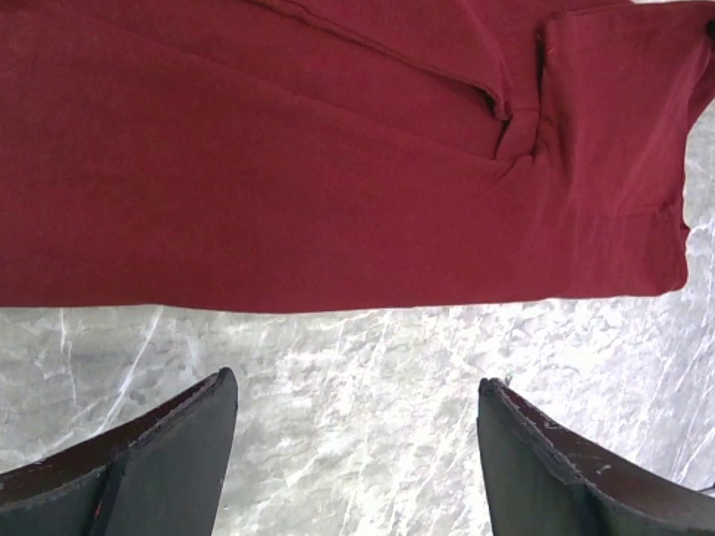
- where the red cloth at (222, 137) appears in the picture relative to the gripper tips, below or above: above
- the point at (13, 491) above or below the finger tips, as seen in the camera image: below
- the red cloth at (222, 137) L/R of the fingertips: left
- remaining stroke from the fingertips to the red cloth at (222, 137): 15.3 centimeters
